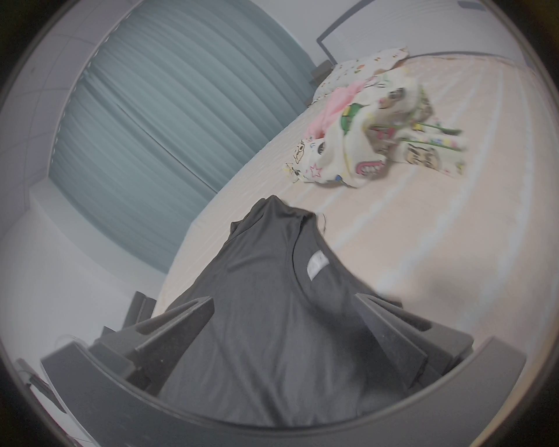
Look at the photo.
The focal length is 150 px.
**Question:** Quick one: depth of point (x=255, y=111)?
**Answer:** Roughly 1237 mm from the viewpoint.

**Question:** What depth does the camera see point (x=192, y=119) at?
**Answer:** About 1122 mm from the camera.

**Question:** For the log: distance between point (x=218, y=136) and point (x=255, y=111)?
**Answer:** Approximately 434 mm.

